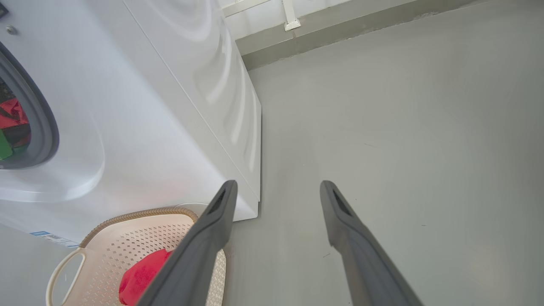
1. depth from camera for the point at (345, 171)
Report lengths in millimetres. Roughly is fine. Leave out the unit.
471
2. Under 300 mm from the camera, the point at (103, 25)?
yes
3. I need to know: is the point at (357, 125) nearer the camera than the point at (300, 63) is?
yes
4. the depth at the point at (318, 161)? Report lengths in millimetres. Roughly is fine. Leave out the unit.
514
5. How far away from the viewer does the point at (148, 266) sit? Report lengths in millimetres. Roughly is fine. Leave out the unit.
388
6. The point at (150, 63) is how far from the camera? Report lengths in millimetres. Roughly is fine. Leave out the unit.
210
7. Roughly how far is the point at (148, 266) from the point at (345, 171) in the actual scene? Report lengths in millimetres. Roughly is fine. Leave out the unit.
446
